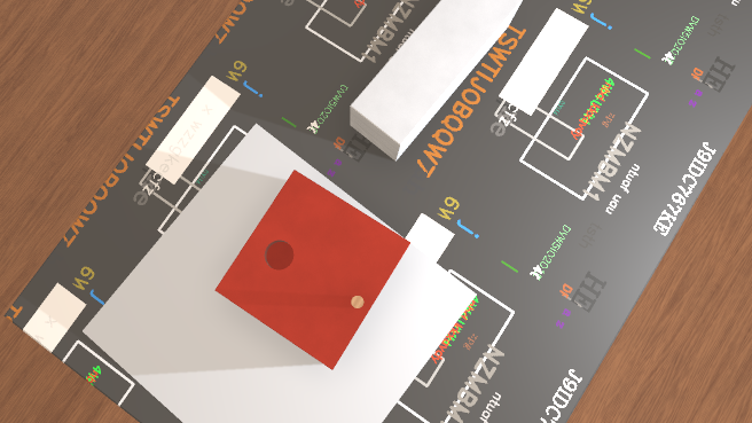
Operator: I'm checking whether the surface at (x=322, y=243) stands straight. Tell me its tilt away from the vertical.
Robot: approx. 90 deg
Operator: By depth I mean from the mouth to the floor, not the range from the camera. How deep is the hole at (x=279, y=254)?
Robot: approx. 15mm
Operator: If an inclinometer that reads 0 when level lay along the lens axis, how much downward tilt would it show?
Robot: approx. 82 deg
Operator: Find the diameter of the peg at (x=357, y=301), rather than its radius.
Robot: approx. 10mm
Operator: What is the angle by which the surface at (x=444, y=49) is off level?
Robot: approx. 0 deg
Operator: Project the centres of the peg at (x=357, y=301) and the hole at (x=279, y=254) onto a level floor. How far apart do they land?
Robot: approx. 82mm
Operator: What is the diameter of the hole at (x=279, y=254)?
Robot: approx. 27mm
